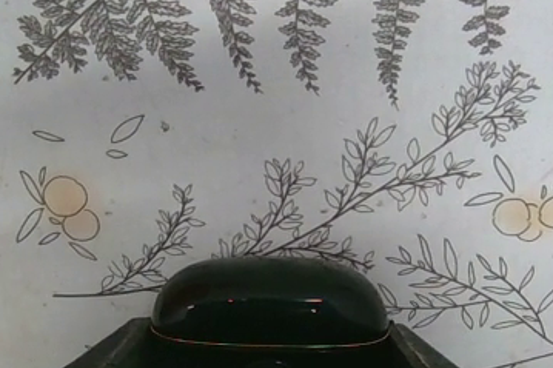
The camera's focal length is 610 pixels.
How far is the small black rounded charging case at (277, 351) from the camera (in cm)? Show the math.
Physical span ~ 5.2 cm
Endpoints: (151, 351), (388, 351)
Span in the image = 388 - 151 = 237 px
Distance from the camera = focal length * physical span / span in the image = 610 * 5.2 / 237 = 13.4 cm
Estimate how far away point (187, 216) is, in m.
0.14
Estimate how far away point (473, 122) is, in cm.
13.6
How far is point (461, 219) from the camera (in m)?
0.14
